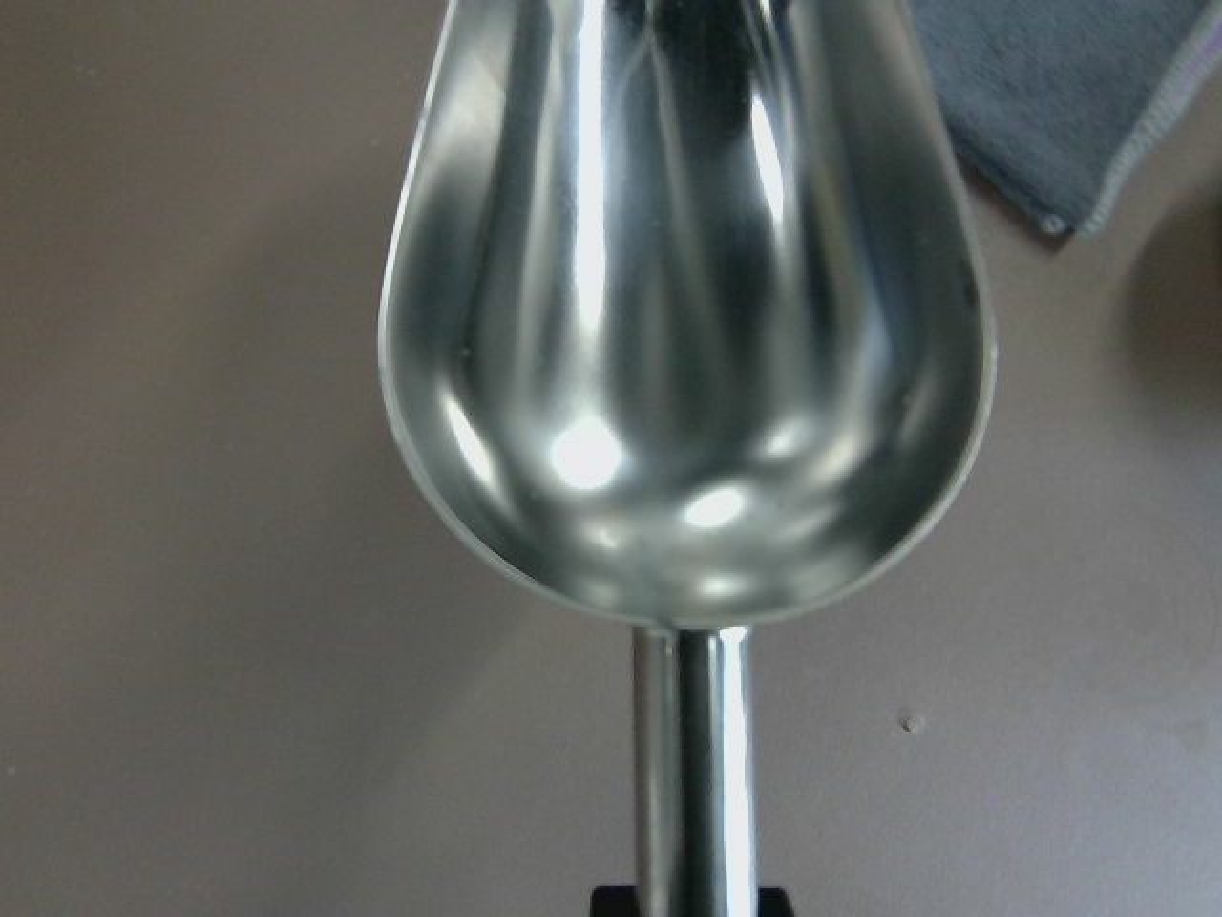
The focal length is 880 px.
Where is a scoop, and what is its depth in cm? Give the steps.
Location: (684, 329)
Opposite edges: (407, 458), (970, 458)
Size in pixels = 970 - 407 = 563 px
Real size: about 8.9 cm
Distance = focal length * real size / size in pixels = 880 * 8.9 / 563 = 13.9 cm
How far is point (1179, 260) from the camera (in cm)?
28.5
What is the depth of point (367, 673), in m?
0.24
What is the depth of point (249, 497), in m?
0.24
